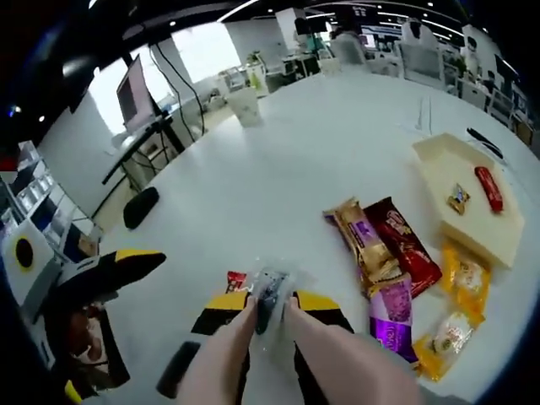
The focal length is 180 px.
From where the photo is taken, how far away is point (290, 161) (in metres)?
0.250

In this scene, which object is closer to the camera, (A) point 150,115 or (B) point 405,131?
(B) point 405,131

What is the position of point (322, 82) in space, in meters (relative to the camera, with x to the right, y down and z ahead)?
(0.188, -0.482, 0.535)

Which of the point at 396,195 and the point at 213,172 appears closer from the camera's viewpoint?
the point at 396,195

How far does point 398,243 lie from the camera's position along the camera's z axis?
12.2cm

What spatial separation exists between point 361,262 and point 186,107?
2.111m

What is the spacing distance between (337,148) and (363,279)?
0.192 m

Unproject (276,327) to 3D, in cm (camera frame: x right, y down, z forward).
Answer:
(0.2, 9.6, 12.1)

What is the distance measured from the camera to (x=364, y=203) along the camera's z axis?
172mm

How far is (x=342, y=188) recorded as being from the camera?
19.3 cm

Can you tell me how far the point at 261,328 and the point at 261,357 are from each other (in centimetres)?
2.7

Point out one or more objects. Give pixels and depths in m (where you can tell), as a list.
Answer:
- cream hexagonal tray (460,172)
- dark filling (267,297): 0.134 m

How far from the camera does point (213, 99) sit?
3.620 meters

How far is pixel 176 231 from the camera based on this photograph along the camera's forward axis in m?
0.225

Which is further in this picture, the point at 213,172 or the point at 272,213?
the point at 213,172

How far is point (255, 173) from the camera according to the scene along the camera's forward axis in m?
0.255

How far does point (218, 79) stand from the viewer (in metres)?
3.388

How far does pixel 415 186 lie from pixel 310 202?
0.444ft
